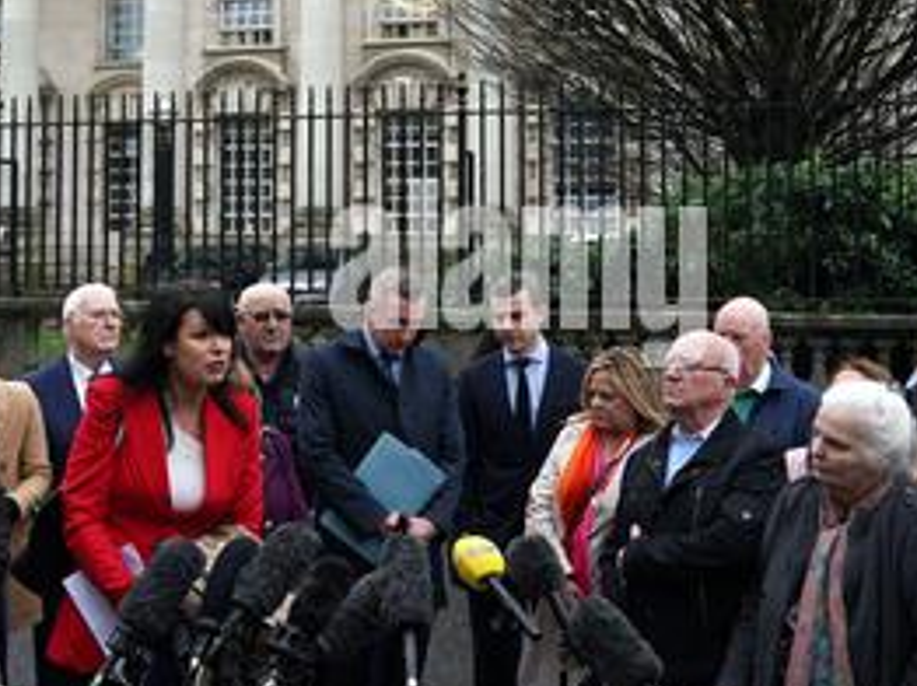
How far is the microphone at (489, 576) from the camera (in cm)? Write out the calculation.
Edges: (450, 557), (540, 633)
Physical size across the line of sight ≈ 31.7 cm
Size in pixels = √((540 − 450)² + (633 − 557)²) = 118 px
Focal length ≈ 1270 px
Distance = focal length × physical size ÷ size in pixels = 1270 × 31.7 ÷ 118 = 341.2 cm
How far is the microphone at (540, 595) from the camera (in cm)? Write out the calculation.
Edges: (511, 541), (558, 641)
Physical size across the line of sight ≈ 29.8 cm
Size in pixels = √((558 − 511)² + (641 − 541)²) = 110 px
Distance = focal length × physical size ÷ size in pixels = 1270 × 29.8 ÷ 110 = 344.1 cm
